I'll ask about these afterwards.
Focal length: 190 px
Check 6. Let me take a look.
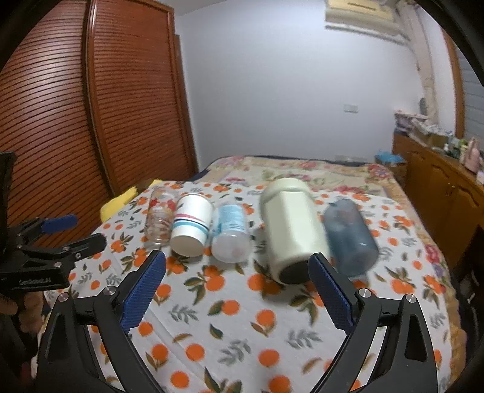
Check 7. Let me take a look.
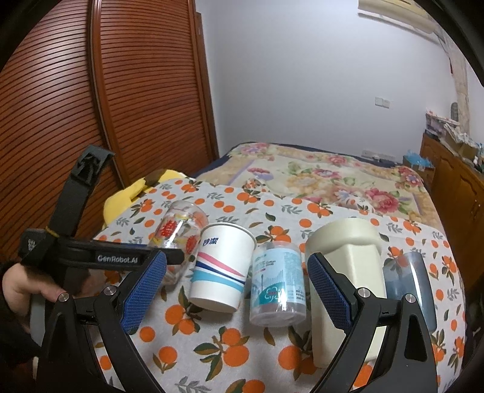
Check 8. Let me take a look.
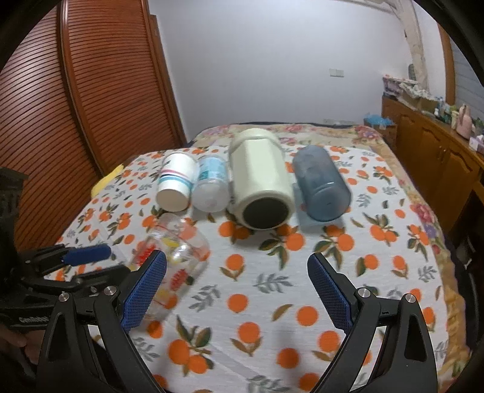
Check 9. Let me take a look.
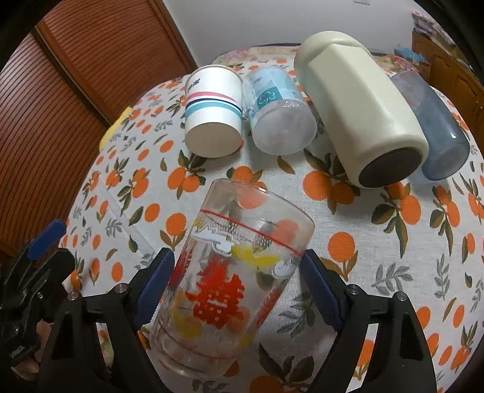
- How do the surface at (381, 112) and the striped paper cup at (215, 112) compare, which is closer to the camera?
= surface at (381, 112)
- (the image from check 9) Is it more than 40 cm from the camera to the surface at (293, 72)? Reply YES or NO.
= NO
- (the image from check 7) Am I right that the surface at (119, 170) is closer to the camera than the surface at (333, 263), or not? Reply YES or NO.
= NO
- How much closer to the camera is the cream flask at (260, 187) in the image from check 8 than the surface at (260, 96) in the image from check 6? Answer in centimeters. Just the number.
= 168
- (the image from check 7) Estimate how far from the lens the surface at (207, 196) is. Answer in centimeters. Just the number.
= 38
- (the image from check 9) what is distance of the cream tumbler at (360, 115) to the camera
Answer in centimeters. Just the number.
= 8
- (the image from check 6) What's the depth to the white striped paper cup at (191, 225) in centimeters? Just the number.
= 26
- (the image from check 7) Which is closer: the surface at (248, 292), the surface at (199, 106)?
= surface at (248, 292)
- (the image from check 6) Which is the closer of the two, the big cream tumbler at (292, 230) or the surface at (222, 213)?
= big cream tumbler at (292, 230)
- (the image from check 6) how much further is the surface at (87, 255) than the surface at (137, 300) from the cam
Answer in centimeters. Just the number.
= 5
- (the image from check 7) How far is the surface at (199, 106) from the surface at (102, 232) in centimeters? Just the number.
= 106
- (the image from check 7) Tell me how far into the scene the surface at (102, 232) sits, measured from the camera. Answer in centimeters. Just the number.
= 30
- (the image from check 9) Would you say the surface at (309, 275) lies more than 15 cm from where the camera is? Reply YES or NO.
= NO
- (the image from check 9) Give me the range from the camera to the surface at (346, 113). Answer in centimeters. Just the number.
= 9
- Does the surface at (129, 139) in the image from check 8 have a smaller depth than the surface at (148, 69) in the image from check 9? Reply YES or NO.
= NO
